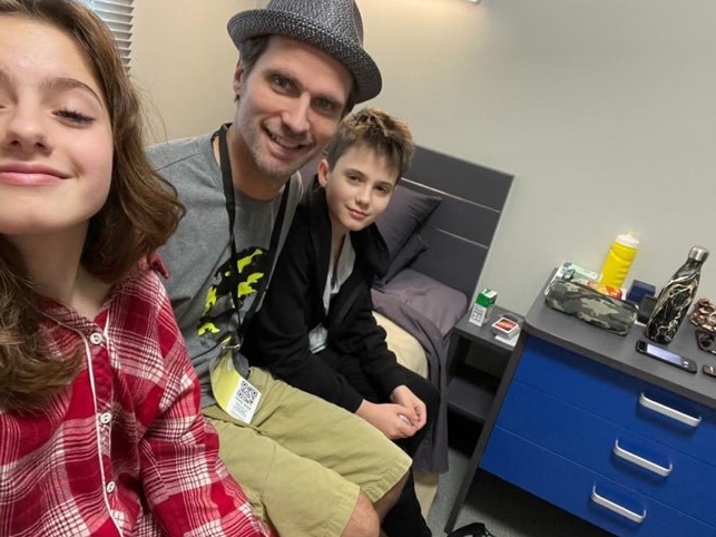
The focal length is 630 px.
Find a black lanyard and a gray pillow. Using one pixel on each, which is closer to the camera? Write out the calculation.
Black lanyard: pixel (232, 233), depth ≈ 113.1 cm
Gray pillow: pixel (404, 217), depth ≈ 190.6 cm
Compare the depths: 113.1 < 190.6
Closer to the camera: black lanyard
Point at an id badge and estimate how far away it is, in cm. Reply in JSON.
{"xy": [233, 388], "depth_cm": 120.0}
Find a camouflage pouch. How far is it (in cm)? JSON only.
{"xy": [591, 306], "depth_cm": 147.7}
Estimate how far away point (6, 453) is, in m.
0.744
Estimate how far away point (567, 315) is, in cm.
150.6
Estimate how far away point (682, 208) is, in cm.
173.6
